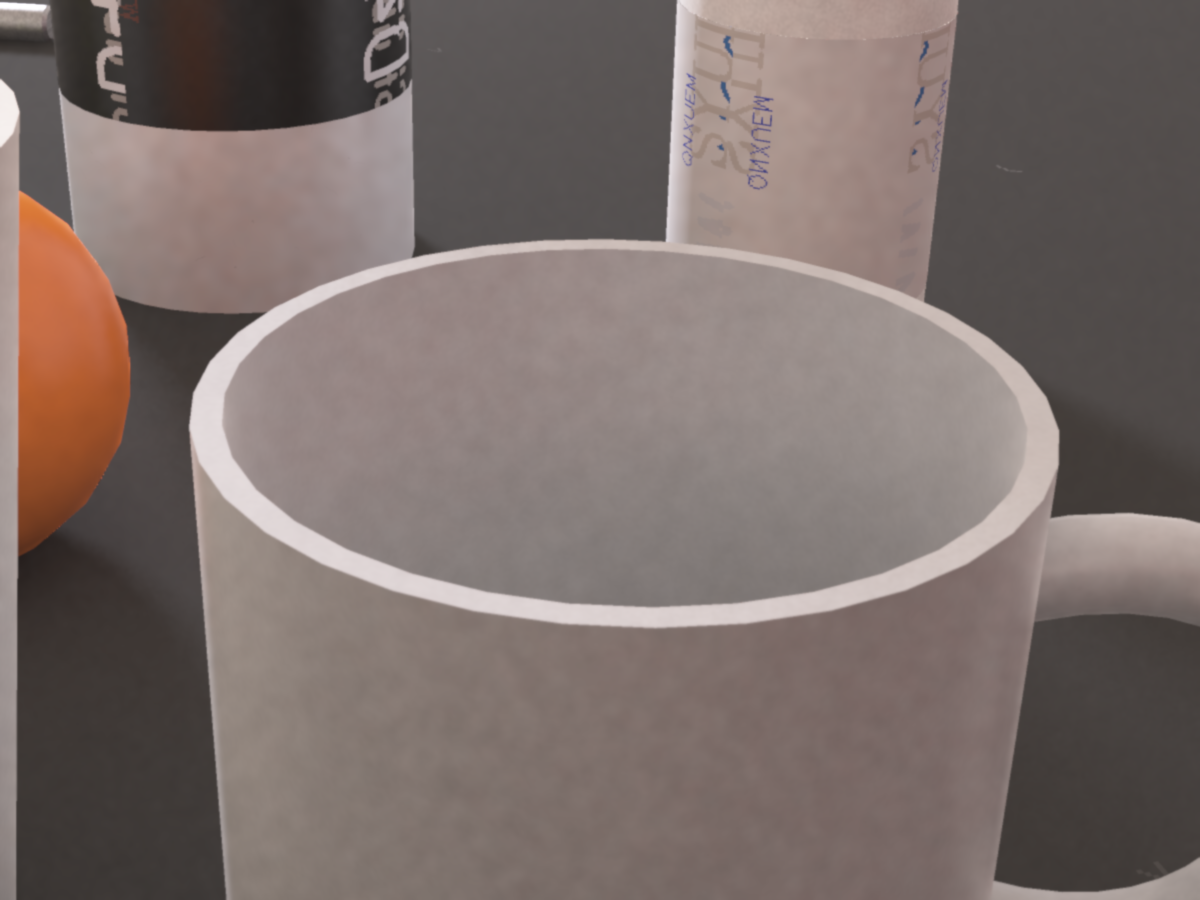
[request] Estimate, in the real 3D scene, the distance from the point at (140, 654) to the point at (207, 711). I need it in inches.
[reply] 0.8 inches
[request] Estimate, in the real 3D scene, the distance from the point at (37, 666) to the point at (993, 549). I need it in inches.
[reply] 6.8 inches
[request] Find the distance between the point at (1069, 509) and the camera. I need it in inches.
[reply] 13.4 inches
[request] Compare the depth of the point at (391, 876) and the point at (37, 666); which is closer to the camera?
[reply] the point at (391, 876)
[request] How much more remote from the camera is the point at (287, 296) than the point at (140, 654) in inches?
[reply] 4.6 inches
